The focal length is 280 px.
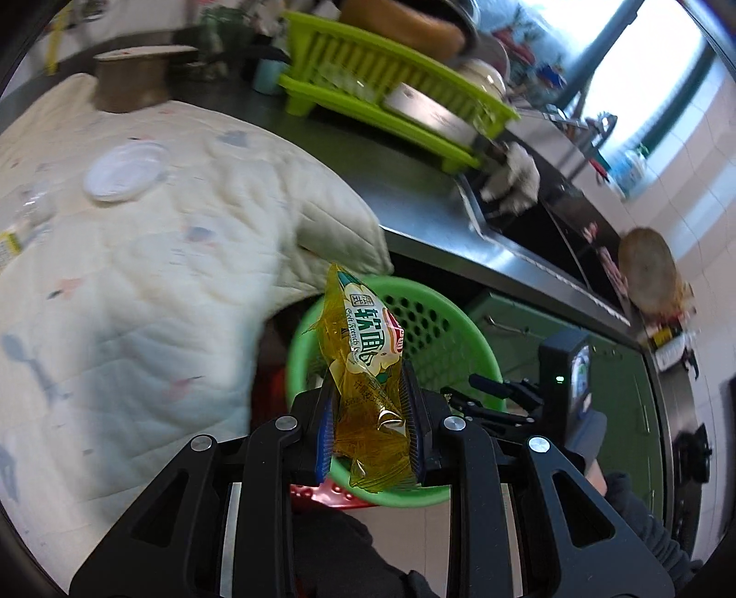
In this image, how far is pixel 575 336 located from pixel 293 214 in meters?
0.282

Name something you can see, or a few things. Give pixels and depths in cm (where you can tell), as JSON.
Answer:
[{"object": "lime dish rack", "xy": [391, 88], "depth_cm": 34.8}, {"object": "green perforated trash basket", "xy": [460, 350], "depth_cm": 38.4}, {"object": "white plastic lid", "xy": [124, 170]}, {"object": "yellow snack wrapper", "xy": [368, 368], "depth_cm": 11.0}, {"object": "quilted white cloth", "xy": [138, 258], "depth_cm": 15.7}]

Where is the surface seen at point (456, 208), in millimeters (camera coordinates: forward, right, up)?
(417, 135, 140)

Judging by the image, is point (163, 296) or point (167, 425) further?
point (163, 296)

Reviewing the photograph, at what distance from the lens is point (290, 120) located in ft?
1.219

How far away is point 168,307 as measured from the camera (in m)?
0.153

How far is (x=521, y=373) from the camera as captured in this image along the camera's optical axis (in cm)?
73.4

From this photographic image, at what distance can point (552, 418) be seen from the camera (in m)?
0.171

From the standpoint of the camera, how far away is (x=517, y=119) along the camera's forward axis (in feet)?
1.192

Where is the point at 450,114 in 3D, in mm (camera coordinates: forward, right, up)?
(351, 121, 276)

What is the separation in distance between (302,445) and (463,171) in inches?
22.07

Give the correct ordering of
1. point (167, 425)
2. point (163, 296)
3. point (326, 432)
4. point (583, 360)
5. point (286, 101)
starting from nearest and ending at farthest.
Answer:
1. point (326, 432)
2. point (167, 425)
3. point (163, 296)
4. point (583, 360)
5. point (286, 101)

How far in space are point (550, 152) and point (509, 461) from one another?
968mm

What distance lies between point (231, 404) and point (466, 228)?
37.2 centimetres

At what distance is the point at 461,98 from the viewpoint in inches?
13.81

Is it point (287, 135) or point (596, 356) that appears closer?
point (287, 135)

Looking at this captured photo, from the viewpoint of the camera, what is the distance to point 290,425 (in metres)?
0.075

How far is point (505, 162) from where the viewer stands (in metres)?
0.394
